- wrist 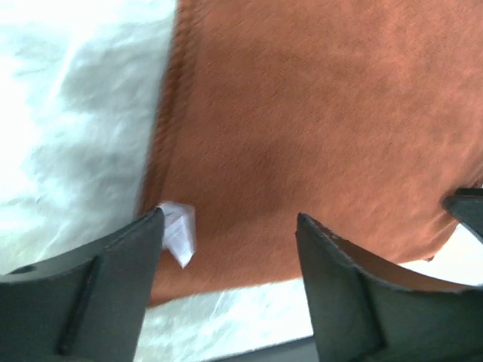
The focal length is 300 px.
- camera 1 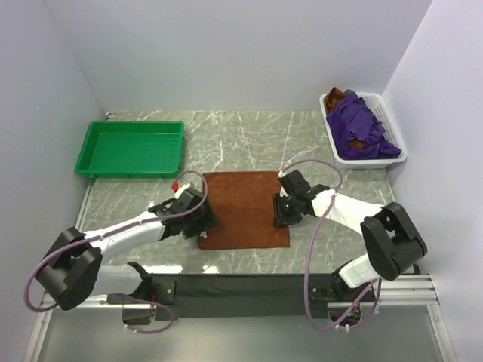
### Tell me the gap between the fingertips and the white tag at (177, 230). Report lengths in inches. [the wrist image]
1.4 inches

